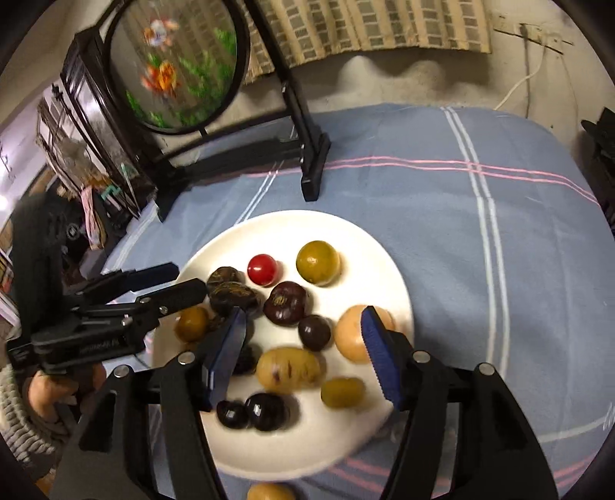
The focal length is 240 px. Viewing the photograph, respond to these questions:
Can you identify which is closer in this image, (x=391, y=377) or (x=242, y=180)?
(x=391, y=377)

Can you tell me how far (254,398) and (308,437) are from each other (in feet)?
0.168

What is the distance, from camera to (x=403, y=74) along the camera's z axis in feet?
2.065

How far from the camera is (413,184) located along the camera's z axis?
0.246 m

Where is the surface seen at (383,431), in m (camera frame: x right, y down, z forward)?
(0.058, 0.133, 0.129)

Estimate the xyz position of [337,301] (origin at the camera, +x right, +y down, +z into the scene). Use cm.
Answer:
(2.8, 4.4, 20.1)

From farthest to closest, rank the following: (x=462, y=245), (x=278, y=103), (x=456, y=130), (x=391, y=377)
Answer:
1. (x=278, y=103)
2. (x=456, y=130)
3. (x=462, y=245)
4. (x=391, y=377)

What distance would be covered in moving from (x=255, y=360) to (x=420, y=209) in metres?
0.217

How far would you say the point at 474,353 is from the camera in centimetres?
13.1

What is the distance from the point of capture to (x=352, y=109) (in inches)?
16.61

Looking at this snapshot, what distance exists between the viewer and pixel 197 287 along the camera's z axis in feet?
0.519

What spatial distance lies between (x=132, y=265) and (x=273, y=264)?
33.5 cm

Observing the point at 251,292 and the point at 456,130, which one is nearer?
the point at 251,292

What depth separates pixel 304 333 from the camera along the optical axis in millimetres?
168

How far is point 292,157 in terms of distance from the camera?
0.342m

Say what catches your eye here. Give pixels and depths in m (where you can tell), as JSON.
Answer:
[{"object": "cloth", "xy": [500, 269], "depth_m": 0.154}, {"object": "round painted screen", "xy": [177, 65]}, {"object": "black stand", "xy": [307, 154], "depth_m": 0.302}, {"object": "white plate", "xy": [368, 246], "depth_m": 0.196}]

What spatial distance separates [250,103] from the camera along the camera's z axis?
3.039 ft

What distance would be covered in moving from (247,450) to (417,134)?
1.414ft
